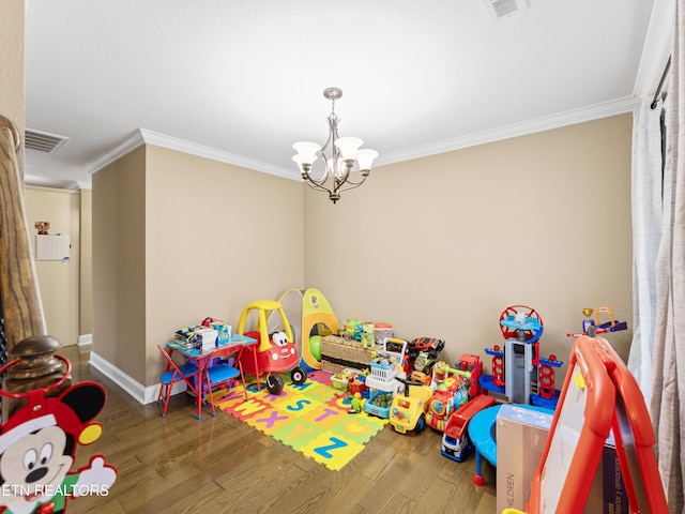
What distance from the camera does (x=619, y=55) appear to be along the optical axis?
183 centimetres

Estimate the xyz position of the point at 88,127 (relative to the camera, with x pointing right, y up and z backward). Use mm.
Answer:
(-2270, 1152, -2793)

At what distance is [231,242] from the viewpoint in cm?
366

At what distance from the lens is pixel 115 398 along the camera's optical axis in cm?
303

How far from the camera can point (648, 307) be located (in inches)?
68.4

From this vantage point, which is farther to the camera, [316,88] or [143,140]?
[143,140]

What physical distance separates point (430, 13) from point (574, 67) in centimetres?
112

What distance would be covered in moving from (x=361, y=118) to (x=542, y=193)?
67.0 inches

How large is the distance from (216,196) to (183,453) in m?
2.45

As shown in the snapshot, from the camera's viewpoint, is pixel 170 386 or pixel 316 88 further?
pixel 170 386

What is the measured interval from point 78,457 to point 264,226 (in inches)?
107

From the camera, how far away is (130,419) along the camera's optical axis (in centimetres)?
268

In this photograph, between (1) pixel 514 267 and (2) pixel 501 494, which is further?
(1) pixel 514 267

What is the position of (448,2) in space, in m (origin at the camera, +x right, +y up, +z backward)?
(0.50, 1.19, -1.46)

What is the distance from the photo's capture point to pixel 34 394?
42 cm

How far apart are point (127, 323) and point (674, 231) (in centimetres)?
398

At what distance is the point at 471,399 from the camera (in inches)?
107

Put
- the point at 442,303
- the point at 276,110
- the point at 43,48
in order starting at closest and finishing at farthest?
the point at 43,48 → the point at 276,110 → the point at 442,303

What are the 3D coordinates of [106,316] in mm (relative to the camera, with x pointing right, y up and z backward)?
(-2704, -681, -3584)

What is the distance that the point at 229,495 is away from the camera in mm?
1849

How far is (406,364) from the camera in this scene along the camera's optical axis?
306cm

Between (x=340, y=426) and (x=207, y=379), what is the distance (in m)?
1.29

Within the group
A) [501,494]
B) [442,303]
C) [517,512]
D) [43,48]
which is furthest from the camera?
[442,303]
